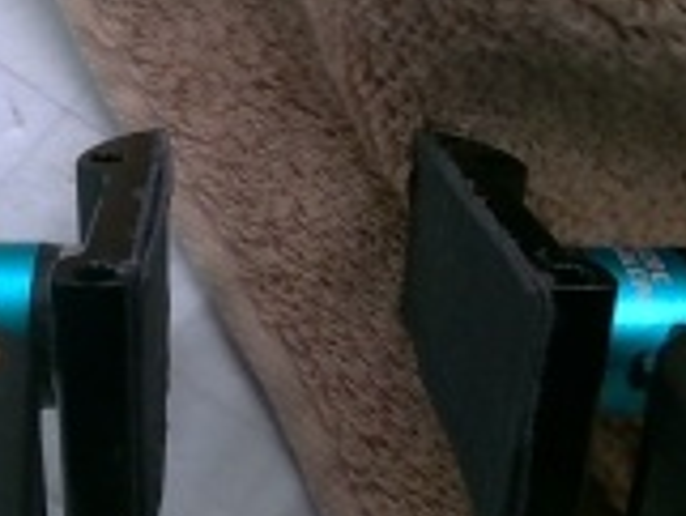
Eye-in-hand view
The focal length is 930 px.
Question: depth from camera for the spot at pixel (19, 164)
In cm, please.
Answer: I'd say 11.6 centimetres.

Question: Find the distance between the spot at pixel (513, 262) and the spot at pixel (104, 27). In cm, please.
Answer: roughly 6.2 centimetres

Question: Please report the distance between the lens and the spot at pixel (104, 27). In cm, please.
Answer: Its depth is about 11.0 centimetres.

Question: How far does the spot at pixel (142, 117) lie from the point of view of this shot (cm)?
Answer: 10.4 centimetres from the camera.

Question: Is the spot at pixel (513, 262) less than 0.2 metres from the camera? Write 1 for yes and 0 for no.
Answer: 1

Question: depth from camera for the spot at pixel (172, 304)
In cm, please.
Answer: Around 9.7 centimetres.

